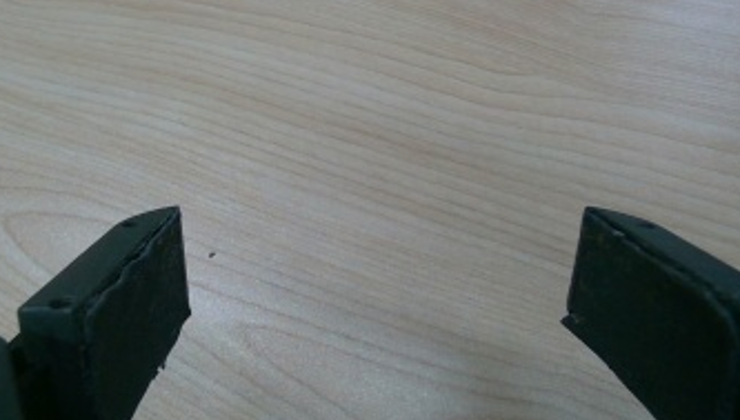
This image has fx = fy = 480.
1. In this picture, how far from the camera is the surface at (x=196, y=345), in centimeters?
Approximately 12.6 cm.
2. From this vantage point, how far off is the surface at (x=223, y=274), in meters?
Approximately 0.137 m.
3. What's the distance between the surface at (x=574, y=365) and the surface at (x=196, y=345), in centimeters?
Approximately 9.8 cm.
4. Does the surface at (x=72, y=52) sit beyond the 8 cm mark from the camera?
Yes.
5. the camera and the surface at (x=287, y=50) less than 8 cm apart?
No.
